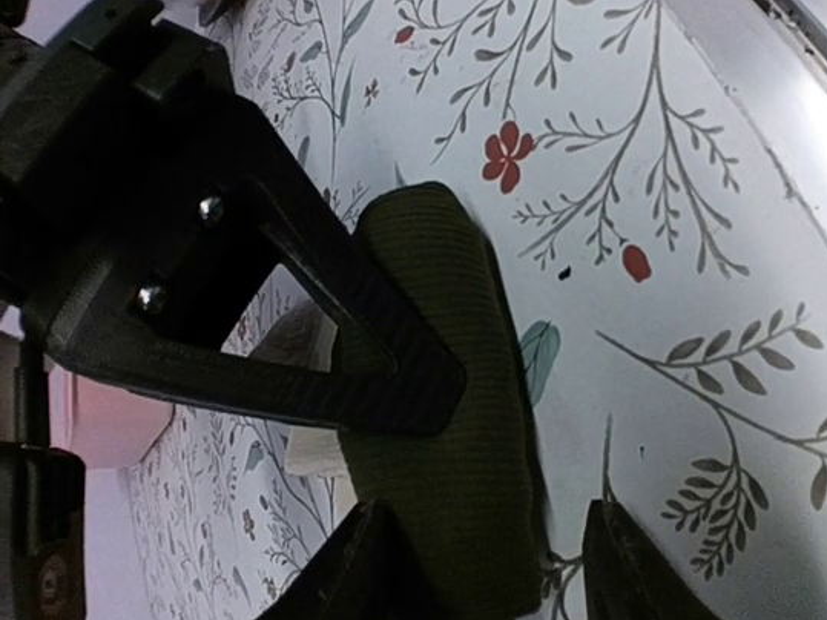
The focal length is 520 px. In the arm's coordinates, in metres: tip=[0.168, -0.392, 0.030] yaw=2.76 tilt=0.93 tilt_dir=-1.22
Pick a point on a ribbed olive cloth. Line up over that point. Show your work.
Ribbed olive cloth: at (454, 487)
Going straight down, the gripper lands at: (508, 518)
Gap right in the image ≈ -0.009 m
Gap up in the image ≈ 0.007 m
Image right, in the arm's axes = (cos(yaw), sin(yaw)) = (cos(2.76), sin(2.76)) = (-0.928, 0.372)
Image up, in the arm's axes = (-sin(yaw), cos(yaw)) = (-0.372, -0.928)
Move = gap right × image right + gap up × image up = -0.009 × (-0.928, 0.372) + 0.007 × (-0.372, -0.928) = (0.006, -0.010) m
Target = tip + move = (0.168, -0.392) + (0.006, -0.010) = (0.174, -0.402) m
Length of the move = √(0.006² + (-0.010)²) = 0.012 m
Lined up before moving (within 0.02 m)? 0.012 < 0.02, so yes
